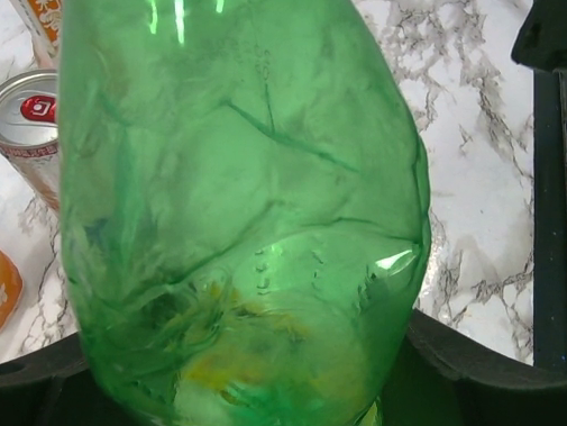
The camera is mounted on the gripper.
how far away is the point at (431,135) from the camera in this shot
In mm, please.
roughly 387 mm
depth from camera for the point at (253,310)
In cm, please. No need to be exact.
roughly 8 cm
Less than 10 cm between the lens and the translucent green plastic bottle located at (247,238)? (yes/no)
yes
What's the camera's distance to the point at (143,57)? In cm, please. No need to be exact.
roughly 7 cm
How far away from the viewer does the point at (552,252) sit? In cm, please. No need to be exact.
roughly 34 cm
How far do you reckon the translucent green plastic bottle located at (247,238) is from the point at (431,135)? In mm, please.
roughly 348 mm
